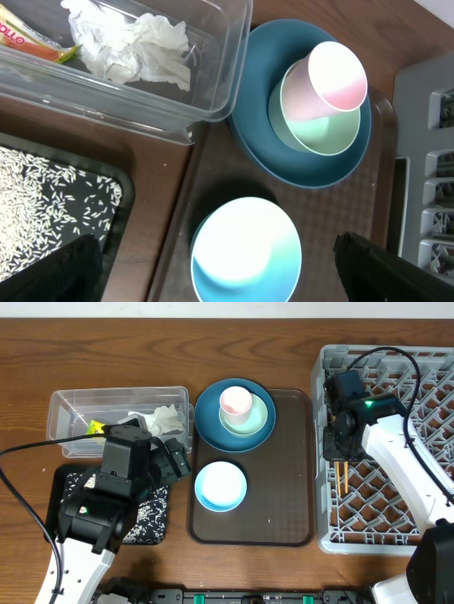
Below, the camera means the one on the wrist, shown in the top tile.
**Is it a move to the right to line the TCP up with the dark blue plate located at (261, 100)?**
Yes

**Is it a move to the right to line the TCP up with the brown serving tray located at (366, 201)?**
Yes

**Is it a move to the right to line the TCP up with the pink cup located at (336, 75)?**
Yes

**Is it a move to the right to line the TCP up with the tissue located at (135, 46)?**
No

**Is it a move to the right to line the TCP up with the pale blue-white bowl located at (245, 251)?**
Yes

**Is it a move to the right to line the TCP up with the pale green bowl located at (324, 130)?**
Yes

